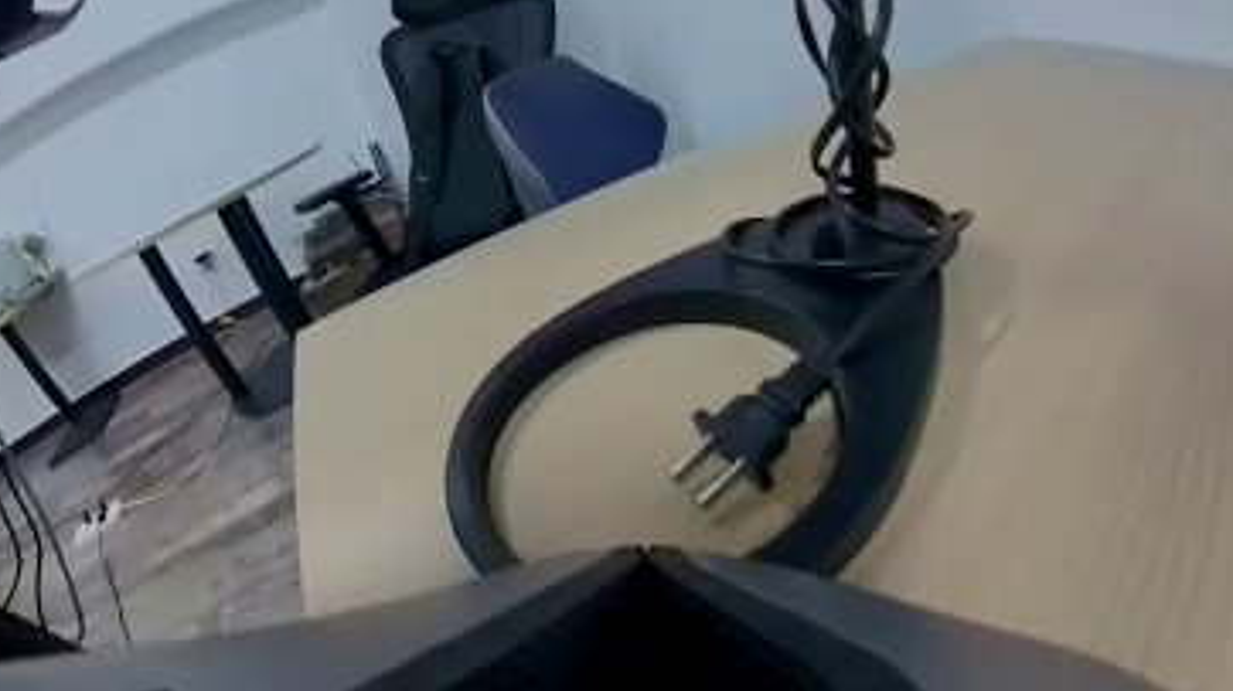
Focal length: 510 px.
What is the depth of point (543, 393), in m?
0.19
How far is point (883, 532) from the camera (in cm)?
12.1
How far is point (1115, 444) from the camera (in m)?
0.12
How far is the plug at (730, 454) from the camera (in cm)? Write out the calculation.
Actual size ≈ 4.2 cm
Edge pixels: (702, 508), (773, 376)
Size in the image = √((773 − 702)² + (508 − 376)²) = 150 px
Distance = focal length × actual size ÷ size in the image = 510 × 4.2 ÷ 150 = 14.3 cm
